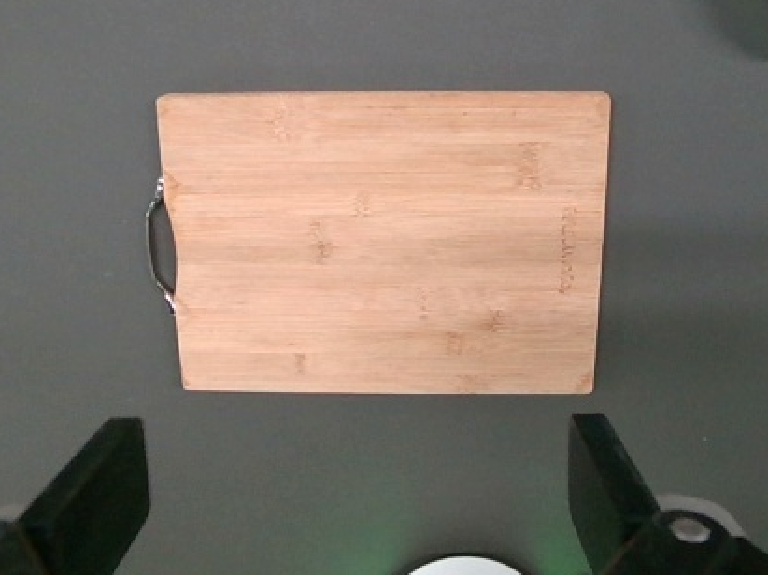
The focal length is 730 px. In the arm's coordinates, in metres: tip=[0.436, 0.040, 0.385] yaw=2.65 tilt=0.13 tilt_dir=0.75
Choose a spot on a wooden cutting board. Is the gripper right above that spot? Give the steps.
Wooden cutting board: pixel (376, 241)
Going straight down, the gripper lands at: (413, 165)
Error right in the image ≈ -0.030 m
Error up in the image ≈ -0.059 m
Image right, in the arm's axes = (cos(yaw), sin(yaw)) = (cos(2.65), sin(2.65)) = (-0.882, 0.472)
Image up, in the arm's axes = (-sin(yaw), cos(yaw)) = (-0.472, -0.882)
Move = error right × image right + error up × image up = -0.030 × (-0.882, 0.472) + (-0.059) × (-0.472, -0.882) = (0.054, 0.038) m
Target = tip + move = (0.436, 0.040) + (0.054, 0.038) = (0.490, 0.078) m
Distance to move = √(0.054² + 0.038²) = 0.066 m
Lined up (within 0.02 m)? 0.066 ≥ 0.02, so no
